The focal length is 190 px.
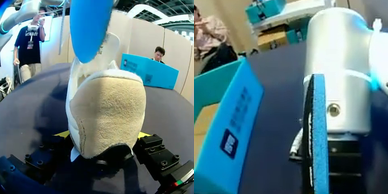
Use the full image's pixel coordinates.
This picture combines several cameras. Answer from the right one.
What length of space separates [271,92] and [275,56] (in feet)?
0.810

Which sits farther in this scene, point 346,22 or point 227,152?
point 227,152

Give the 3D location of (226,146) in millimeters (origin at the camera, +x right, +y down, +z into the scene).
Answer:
(-150, 108, 411)

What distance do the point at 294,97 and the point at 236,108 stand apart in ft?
0.581

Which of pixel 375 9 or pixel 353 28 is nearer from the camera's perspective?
pixel 353 28

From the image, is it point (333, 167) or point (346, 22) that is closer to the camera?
point (333, 167)

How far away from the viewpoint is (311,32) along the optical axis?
0.275 m

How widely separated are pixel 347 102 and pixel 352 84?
0.024 meters

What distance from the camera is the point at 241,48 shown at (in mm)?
2726

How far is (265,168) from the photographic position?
1.391 feet

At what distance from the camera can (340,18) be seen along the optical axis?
25.1 centimetres

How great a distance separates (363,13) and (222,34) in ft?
4.774

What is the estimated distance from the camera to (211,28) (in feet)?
5.714

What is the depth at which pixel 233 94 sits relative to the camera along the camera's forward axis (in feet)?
1.573

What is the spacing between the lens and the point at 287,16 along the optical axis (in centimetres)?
154.2

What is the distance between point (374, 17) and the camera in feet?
5.812

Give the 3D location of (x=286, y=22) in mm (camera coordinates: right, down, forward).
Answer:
(-64, -736, 1780)
